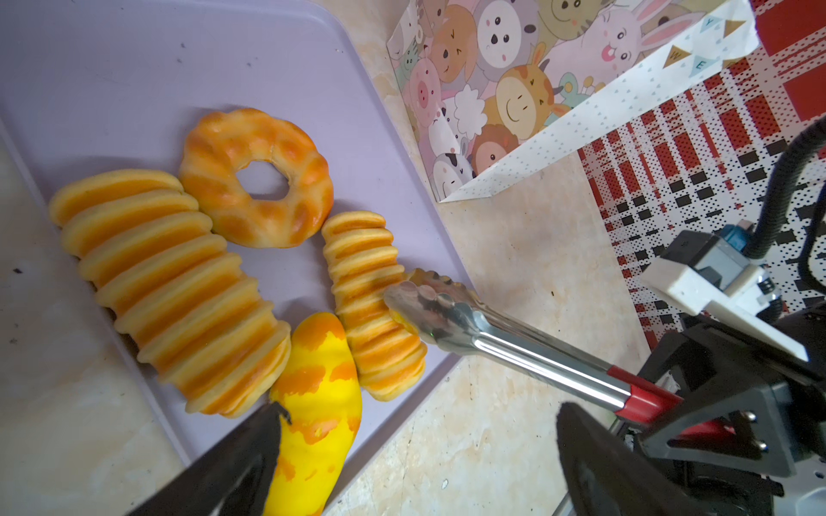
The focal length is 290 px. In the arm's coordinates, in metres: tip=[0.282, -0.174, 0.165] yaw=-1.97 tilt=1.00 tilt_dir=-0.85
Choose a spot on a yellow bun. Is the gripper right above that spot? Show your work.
Yellow bun: pixel (317, 403)
Where the gripper would land: (312, 405)
Gap right in the picture: about 0.003 m
Gap up in the picture: about 0.001 m
Picture right, in the arm's axes = (cos(yaw), sin(yaw)) = (cos(-1.97), sin(-1.97)) = (-0.389, -0.921)
Picture up, in the arm's axes = (-sin(yaw), cos(yaw)) = (0.921, -0.389)
Move = gap right * picture right + gap up * picture up = 0.003 * (-0.389, -0.921) + 0.001 * (0.921, -0.389) = (0.000, -0.003) m
New position = tip + move = (0.282, -0.174) + (0.000, -0.003) = (0.282, -0.177) m
Distance to move = sqrt(0.000^2 + (-0.003)^2) = 0.003 m
Lined up (within 0.02 m)? 0.003 < 0.02, so yes
